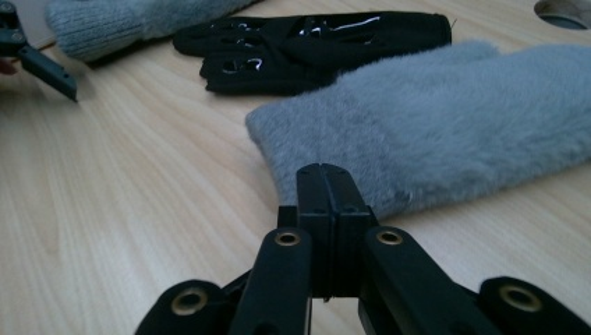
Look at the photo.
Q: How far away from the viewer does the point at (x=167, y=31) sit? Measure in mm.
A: Its depth is about 262 millimeters.
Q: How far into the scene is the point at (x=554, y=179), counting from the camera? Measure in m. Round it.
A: The camera is 0.17 meters from the point at (x=554, y=179).
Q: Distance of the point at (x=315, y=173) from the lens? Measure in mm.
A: 104 millimeters.
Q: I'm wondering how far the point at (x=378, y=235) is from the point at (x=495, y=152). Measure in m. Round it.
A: Approximately 0.12 meters.
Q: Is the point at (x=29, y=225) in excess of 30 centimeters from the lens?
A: no
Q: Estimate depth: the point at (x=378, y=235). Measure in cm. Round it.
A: 7 centimeters from the camera.
